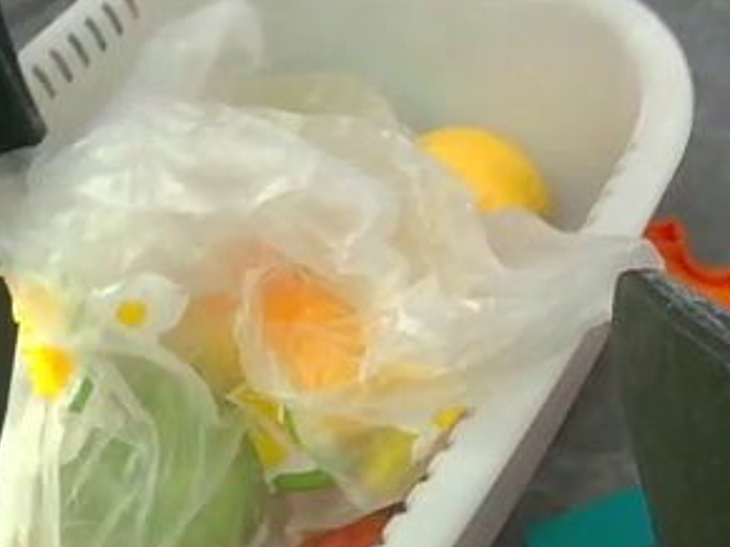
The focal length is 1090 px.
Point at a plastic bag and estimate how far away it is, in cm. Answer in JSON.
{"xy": [277, 299], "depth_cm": 33.1}
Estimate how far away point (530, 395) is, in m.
0.325
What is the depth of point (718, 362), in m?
0.110
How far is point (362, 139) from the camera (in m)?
0.347
